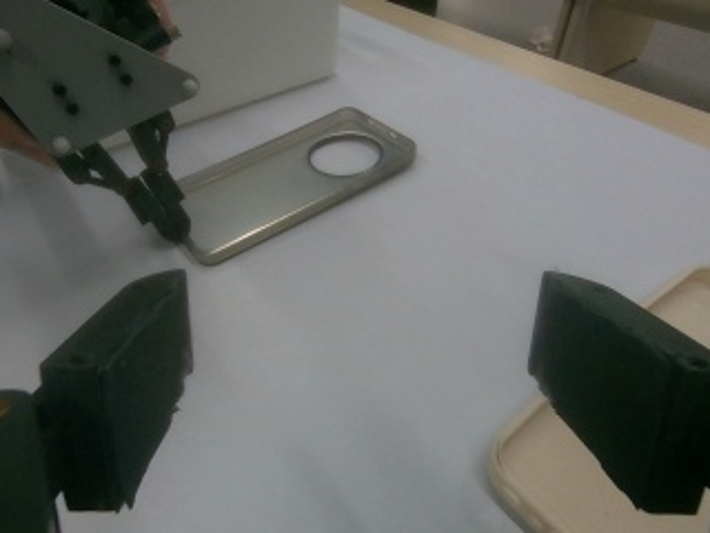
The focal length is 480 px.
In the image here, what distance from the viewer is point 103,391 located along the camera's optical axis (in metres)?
0.06

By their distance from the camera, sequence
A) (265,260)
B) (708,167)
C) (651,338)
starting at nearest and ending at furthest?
1. (651,338)
2. (265,260)
3. (708,167)

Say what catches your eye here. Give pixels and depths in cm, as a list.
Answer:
- case (293, 194): 31.4 cm

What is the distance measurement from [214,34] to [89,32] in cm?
20.7

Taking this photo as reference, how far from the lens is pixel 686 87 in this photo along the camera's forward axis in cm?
191.5

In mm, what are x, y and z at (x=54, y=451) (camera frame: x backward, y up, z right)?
(-62, -25, -41)

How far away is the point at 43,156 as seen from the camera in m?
0.22

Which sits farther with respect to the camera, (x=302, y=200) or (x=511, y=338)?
(x=302, y=200)

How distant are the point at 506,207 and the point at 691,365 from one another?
246 mm

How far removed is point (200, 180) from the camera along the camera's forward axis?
32.1 cm

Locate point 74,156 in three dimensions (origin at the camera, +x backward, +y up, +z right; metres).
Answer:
(-0.224, 0.053, -0.136)

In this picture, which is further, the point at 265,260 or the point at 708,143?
the point at 708,143

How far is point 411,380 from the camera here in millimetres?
219

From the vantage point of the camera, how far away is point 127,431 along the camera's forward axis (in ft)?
0.22

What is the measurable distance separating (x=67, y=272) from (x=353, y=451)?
0.19 m

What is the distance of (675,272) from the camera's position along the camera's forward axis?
0.27 meters

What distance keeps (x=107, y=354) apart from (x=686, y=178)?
14.48 inches

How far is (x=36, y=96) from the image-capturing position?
0.509 ft
